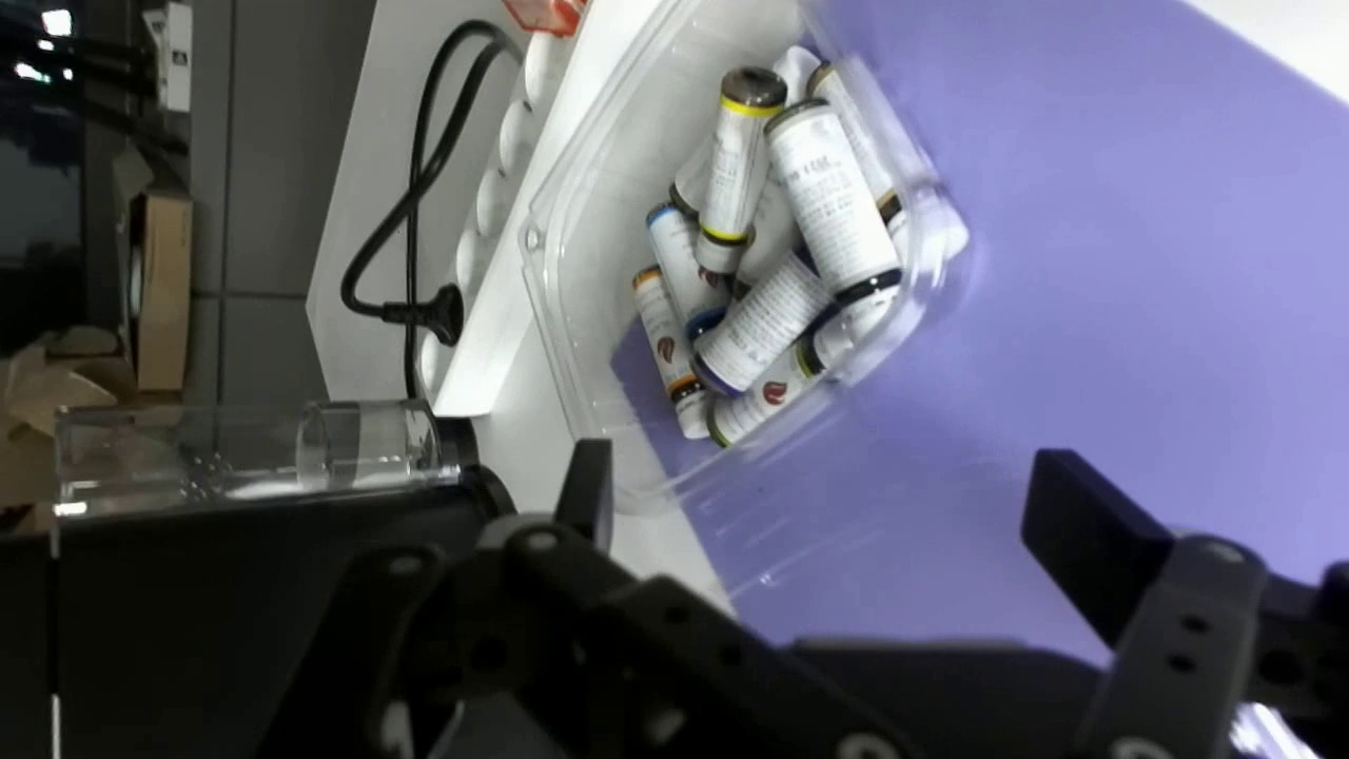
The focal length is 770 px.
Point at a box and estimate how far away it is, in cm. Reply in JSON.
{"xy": [152, 196], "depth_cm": 121.9}
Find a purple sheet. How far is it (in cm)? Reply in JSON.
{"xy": [1135, 341], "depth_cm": 21.4}
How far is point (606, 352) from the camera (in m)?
0.419
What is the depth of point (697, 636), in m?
0.089
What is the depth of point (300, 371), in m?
1.479
